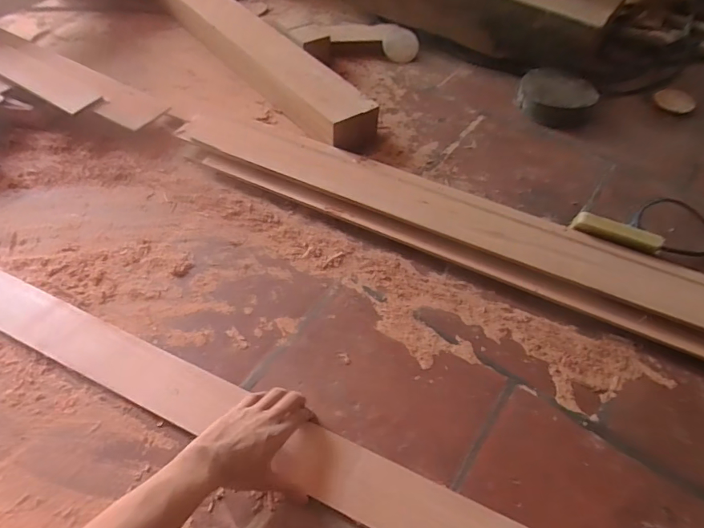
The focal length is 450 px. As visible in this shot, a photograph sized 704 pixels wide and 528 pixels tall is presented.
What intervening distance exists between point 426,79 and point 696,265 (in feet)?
2.325

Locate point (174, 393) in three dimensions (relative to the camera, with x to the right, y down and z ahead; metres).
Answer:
(-0.249, 0.181, 0.626)

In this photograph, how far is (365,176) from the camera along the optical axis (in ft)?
2.806

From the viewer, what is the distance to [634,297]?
674 millimetres

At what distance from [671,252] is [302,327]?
0.647m

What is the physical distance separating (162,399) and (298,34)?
901 mm

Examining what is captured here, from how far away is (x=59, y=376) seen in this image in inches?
25.39

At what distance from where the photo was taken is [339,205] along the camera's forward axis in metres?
0.828

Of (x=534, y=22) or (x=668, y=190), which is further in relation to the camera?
(x=534, y=22)

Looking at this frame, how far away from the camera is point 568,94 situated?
985 millimetres

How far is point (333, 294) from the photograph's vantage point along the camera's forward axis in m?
0.744

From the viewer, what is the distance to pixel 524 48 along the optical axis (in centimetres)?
105.3

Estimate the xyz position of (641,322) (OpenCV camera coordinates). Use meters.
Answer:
(0.442, 0.090, 0.683)

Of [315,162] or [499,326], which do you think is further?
[315,162]

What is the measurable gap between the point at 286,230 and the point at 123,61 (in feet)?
2.519

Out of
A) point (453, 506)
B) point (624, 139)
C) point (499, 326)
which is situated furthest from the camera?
point (624, 139)

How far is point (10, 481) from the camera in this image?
1.847ft

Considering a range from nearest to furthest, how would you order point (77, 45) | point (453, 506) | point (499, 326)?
point (453, 506)
point (499, 326)
point (77, 45)

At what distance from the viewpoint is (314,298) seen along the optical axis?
739 millimetres

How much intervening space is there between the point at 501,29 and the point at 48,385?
1.154 m

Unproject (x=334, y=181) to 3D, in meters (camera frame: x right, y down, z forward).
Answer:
(-0.032, -0.155, 0.842)

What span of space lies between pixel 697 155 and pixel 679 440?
0.637 metres

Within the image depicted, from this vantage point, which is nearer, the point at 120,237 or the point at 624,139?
the point at 120,237
